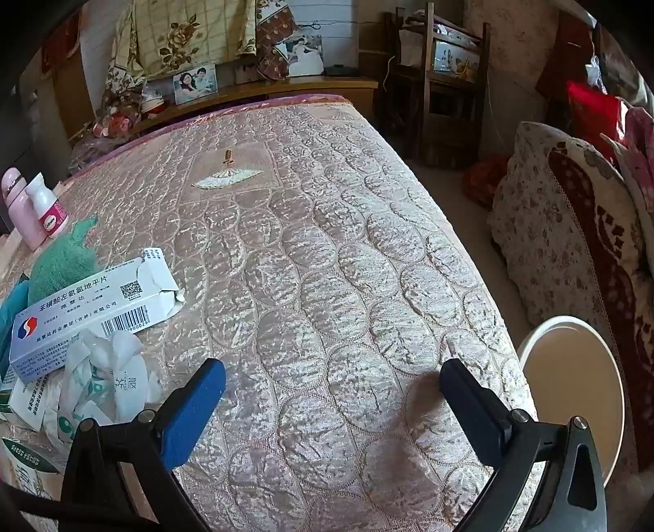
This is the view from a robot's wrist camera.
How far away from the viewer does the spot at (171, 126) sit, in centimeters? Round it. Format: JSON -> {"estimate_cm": 42}
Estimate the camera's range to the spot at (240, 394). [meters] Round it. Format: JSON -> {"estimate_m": 0.10}
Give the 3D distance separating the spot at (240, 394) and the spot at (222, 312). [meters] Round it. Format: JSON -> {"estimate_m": 0.05}
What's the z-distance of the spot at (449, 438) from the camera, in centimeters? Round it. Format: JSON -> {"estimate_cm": 9}
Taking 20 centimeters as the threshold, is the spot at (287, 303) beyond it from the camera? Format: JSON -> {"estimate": false}
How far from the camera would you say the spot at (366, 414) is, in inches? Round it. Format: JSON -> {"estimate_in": 4}
